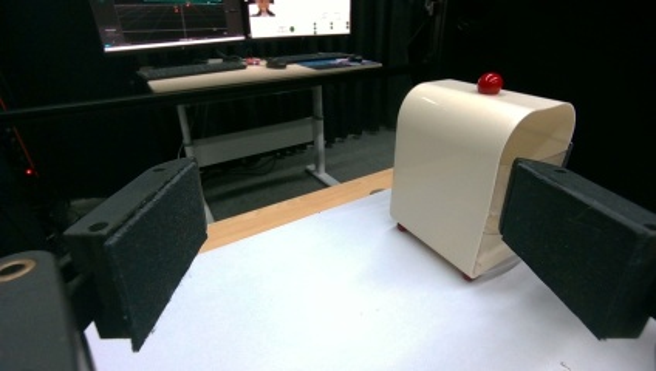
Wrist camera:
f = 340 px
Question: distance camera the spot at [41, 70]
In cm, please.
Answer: 150.8 cm

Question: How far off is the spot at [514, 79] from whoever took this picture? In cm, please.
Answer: 109.6 cm

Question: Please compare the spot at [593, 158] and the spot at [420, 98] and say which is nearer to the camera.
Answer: the spot at [420, 98]

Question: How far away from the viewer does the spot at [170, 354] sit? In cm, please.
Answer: 32.5 cm

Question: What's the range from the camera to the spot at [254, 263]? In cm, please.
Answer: 44.4 cm

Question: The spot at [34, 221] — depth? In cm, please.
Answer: 125.1 cm

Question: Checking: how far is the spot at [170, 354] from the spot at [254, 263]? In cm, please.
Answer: 14.5 cm

